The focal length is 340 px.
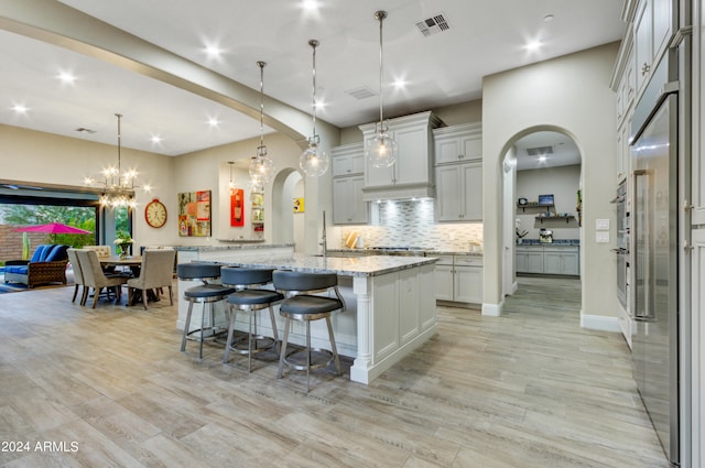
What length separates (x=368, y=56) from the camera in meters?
4.28

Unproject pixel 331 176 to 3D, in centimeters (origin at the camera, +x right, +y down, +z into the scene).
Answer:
(-43, -115, 675)

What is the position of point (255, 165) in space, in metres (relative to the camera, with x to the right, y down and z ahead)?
(-1.25, -0.88, 4.34)

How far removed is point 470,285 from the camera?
5.11m

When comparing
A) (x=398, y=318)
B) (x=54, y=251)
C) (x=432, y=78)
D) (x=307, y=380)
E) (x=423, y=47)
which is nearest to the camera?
(x=307, y=380)

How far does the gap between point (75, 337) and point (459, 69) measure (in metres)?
5.92

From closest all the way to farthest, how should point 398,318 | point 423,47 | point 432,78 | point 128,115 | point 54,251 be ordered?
point 398,318, point 423,47, point 432,78, point 128,115, point 54,251

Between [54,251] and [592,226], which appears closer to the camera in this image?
[592,226]

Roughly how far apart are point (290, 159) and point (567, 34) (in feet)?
17.6

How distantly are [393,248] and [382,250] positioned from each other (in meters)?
0.42

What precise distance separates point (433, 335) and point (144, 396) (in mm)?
2822

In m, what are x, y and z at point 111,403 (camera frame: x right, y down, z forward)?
(-1.73, 1.22, 2.42)

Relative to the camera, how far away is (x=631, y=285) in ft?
7.55

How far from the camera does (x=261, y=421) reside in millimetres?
2166

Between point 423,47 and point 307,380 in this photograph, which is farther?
point 423,47

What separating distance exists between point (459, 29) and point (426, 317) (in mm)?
3209

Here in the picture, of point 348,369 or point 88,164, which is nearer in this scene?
point 348,369

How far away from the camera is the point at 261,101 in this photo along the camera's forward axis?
17.5ft

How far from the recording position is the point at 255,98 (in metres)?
5.26

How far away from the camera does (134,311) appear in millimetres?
5316

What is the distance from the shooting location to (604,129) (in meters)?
4.04

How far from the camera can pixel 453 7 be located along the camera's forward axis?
3.36 meters

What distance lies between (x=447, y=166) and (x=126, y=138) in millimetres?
7221
